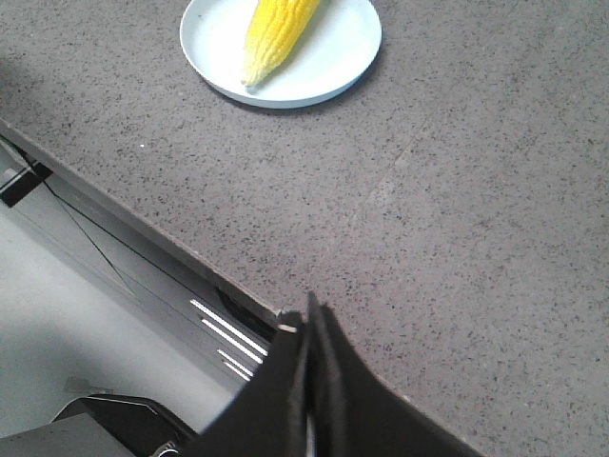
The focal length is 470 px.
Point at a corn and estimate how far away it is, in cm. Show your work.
Location: (280, 21)
Edges: (249, 25), (291, 48)
Span in pixels = sqrt((291 - 249)**2 + (48 - 25)**2) = 48 px
True span ~ 4.0 cm
Depth = focal length * true span / span in pixels = 470 * 4.0 / 48 = 39.2 cm
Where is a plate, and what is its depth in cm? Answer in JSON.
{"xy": [337, 47], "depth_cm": 44.5}
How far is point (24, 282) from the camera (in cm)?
122.4
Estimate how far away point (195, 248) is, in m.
0.340
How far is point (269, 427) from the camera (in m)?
0.068
